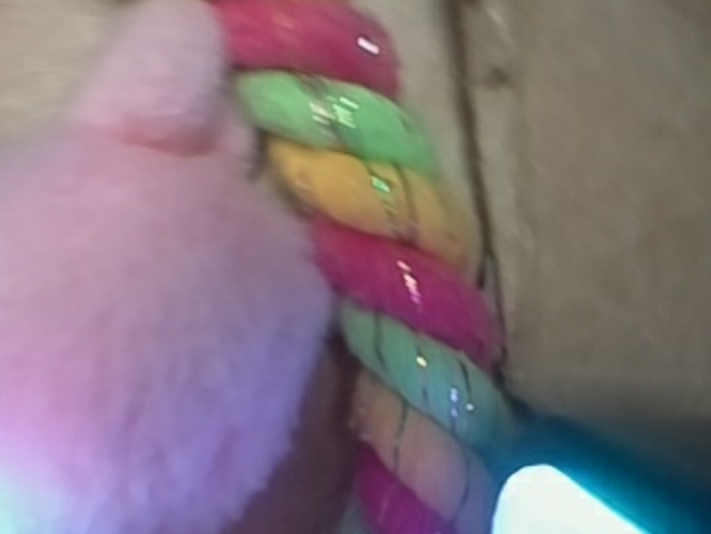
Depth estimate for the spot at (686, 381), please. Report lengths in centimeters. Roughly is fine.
Roughly 9 centimeters from the viewpoint.
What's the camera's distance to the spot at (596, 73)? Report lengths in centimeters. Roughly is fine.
Looks like 9 centimeters.
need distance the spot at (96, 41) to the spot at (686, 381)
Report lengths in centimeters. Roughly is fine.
Roughly 8 centimeters.
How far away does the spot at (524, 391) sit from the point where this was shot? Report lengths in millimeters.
The spot at (524, 391) sits about 86 millimeters away.
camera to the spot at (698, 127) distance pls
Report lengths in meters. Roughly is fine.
That's 0.09 meters.
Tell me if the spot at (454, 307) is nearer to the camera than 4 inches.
Yes
